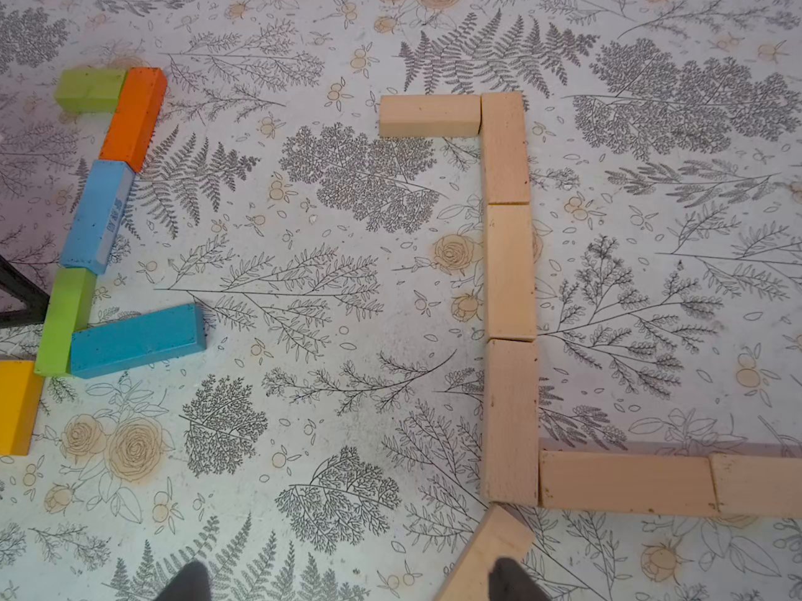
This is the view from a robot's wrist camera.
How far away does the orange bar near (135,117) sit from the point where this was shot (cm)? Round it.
approximately 34 centimetres

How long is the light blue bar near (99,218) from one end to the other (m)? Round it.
approximately 0.09 metres

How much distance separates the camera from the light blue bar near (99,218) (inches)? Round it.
approximately 13 inches

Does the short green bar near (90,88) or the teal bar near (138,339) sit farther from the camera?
the short green bar

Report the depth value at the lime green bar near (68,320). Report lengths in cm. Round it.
approximately 30 centimetres

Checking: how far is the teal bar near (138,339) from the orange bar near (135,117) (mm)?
approximately 184 millimetres

